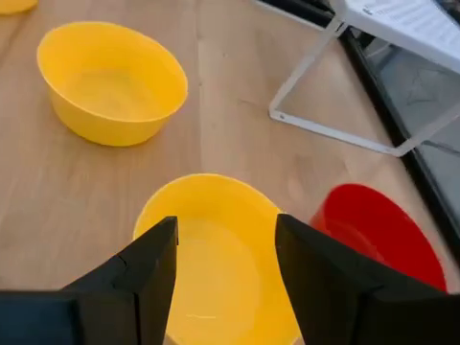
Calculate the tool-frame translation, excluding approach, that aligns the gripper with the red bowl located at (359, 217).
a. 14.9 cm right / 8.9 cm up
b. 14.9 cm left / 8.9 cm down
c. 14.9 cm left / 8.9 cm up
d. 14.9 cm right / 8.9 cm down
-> d. 14.9 cm right / 8.9 cm down
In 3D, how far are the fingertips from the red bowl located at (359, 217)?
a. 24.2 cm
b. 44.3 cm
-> a. 24.2 cm
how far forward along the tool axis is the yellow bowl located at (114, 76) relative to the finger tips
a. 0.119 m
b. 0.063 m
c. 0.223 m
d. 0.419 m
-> c. 0.223 m
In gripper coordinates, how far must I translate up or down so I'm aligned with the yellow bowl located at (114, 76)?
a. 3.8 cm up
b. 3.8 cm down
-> a. 3.8 cm up
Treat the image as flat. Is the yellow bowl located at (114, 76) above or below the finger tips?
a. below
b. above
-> b. above
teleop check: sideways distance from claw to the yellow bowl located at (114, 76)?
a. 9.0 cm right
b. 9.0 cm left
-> b. 9.0 cm left
